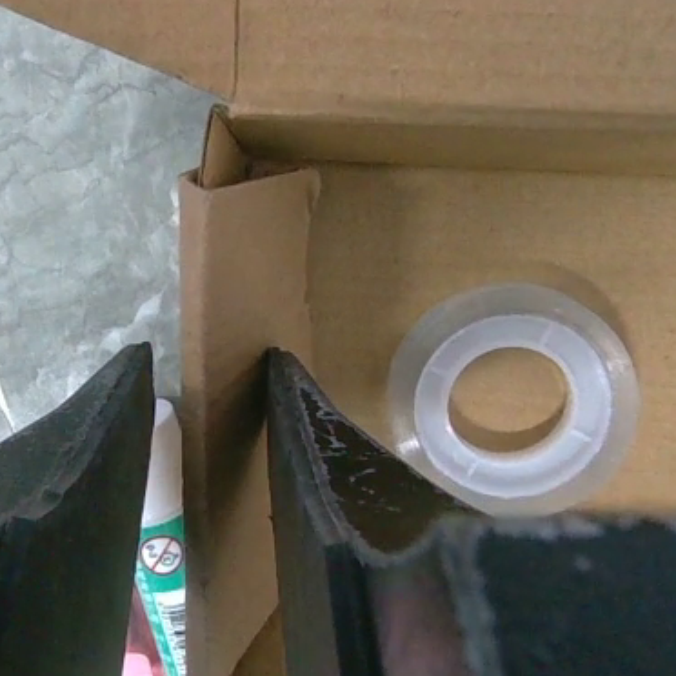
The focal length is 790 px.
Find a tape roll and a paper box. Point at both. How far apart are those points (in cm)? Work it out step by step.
Tape roll: pixel (540, 478), depth: about 17.7 cm
Paper box: pixel (609, 55), depth: about 10.0 cm
Offset in the image plane: about 7.8 cm
Depth offset = 17.7 - 10.0 = 7.7 cm
Distance = sqrt(offset in the image plane^2 + depth offset^2) = sqrt(7.8^2 + 7.7^2) = 11.0 cm
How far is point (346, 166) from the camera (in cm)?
16.1
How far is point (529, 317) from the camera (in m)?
0.168
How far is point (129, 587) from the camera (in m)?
0.119
